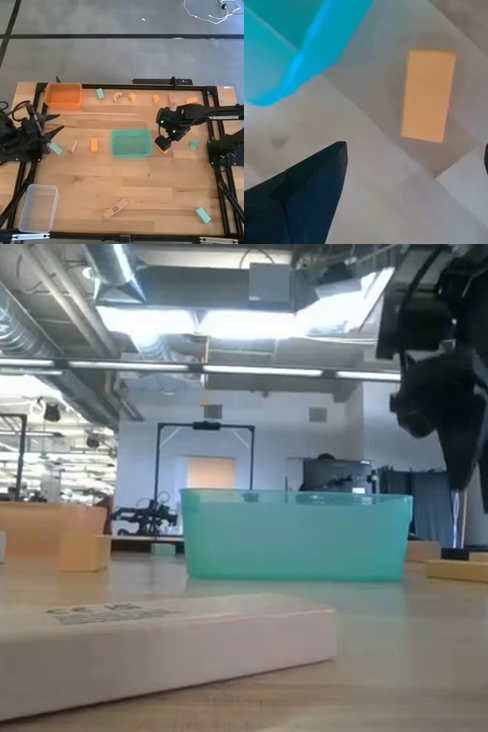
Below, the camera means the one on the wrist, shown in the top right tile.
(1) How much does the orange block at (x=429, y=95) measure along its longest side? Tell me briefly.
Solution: Around 2.5 in, longest side.
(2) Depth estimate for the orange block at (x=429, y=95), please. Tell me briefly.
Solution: Looks like 6.3 in.
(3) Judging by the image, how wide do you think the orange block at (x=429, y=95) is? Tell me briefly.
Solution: 1.2 in wide.
